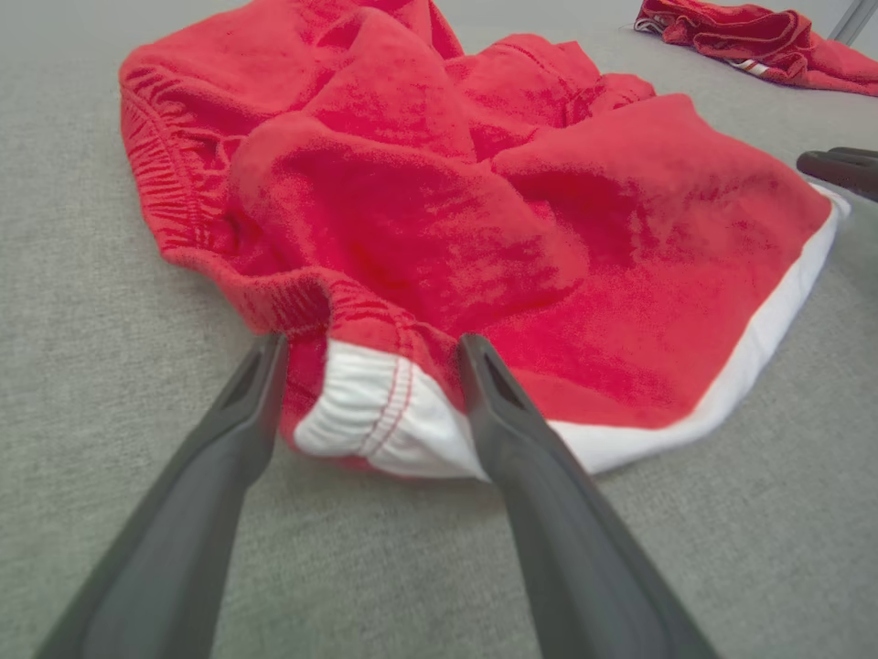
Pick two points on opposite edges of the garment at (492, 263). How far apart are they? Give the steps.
Real span ≈ 25.4 cm
Endpoints: (127, 156), (776, 347)
Span in pixels = √((776 − 127)² + (347 − 156)²) = 677 px
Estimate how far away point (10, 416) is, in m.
0.115
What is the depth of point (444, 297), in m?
0.134
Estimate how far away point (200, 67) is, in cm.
18.3
